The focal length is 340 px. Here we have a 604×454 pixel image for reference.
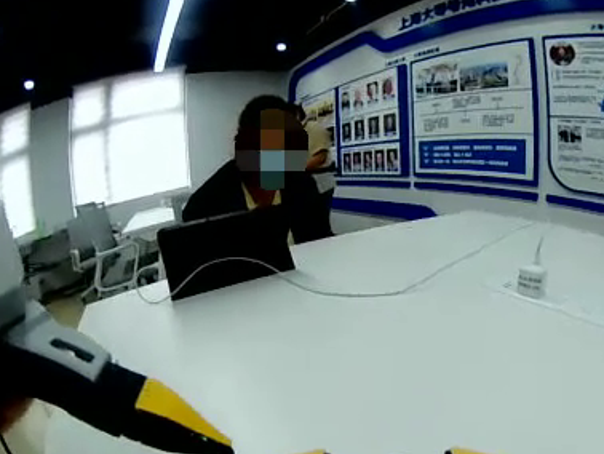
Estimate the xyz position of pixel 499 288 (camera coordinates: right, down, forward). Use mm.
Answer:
(275, 80, 408)

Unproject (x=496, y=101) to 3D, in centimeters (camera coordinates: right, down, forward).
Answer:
(129.5, -97.4, 201.2)

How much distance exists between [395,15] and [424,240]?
297.8 cm

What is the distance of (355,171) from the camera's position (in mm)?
3693

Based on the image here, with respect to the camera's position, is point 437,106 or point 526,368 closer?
point 526,368

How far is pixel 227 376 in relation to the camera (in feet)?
0.967

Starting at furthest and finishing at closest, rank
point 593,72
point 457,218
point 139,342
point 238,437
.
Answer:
1. point 593,72
2. point 457,218
3. point 139,342
4. point 238,437

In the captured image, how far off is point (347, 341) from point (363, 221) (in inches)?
137.46

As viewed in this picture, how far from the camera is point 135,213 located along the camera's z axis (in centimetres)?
429.3

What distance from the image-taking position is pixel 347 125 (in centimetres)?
367.9

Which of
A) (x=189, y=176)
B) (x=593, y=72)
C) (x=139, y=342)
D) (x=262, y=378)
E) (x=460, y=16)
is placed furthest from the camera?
(x=189, y=176)

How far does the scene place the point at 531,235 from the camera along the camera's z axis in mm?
700

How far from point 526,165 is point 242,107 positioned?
3945 mm

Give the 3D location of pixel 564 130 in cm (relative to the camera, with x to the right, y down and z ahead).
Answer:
(155.5, -71.1, 158.1)

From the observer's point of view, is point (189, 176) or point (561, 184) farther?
point (189, 176)

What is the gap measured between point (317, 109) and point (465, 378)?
430.7 centimetres

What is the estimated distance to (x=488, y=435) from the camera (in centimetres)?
16.6

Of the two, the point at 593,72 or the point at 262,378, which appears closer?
the point at 262,378

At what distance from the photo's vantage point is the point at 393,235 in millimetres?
787

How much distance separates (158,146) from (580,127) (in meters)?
4.635

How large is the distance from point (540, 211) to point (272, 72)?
4280mm

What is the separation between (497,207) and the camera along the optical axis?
2174mm

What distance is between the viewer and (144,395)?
12.3cm
